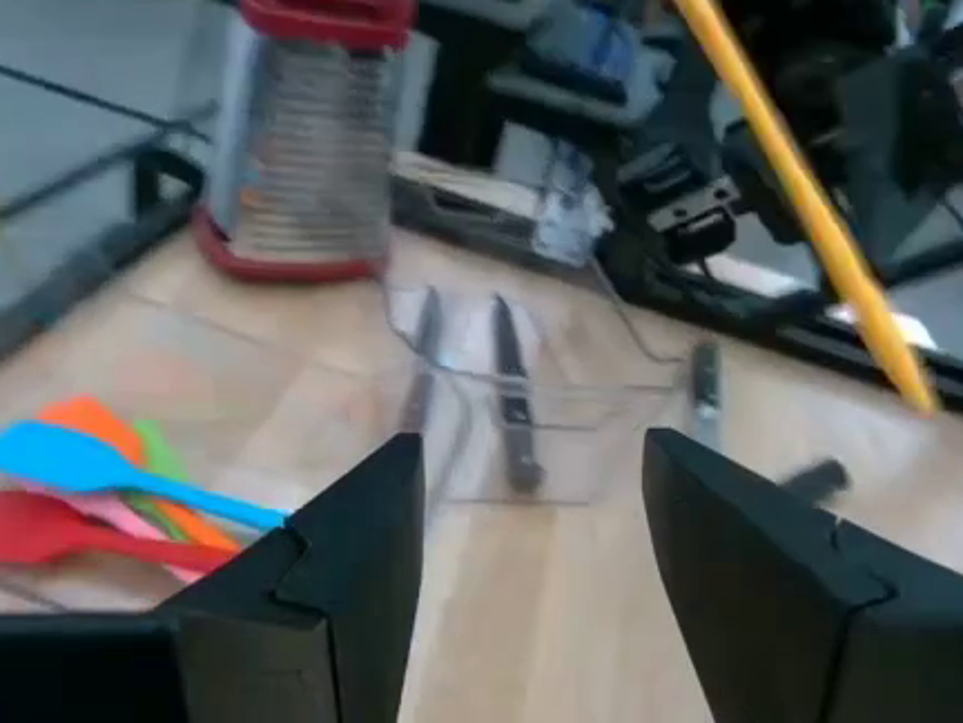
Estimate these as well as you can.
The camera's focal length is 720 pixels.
Q: If this shot were printed on clear film and looked at from the front, would the knife at (511, 398) appear on the right or left of the blue spatula at (41, 454)?
A: right
Q: If the blue spatula at (41, 454)'s image x-coordinate (increasing rightward) were mistakenly reported using the knife at (511, 398)'s, would the value be too large or too small?
A: too large
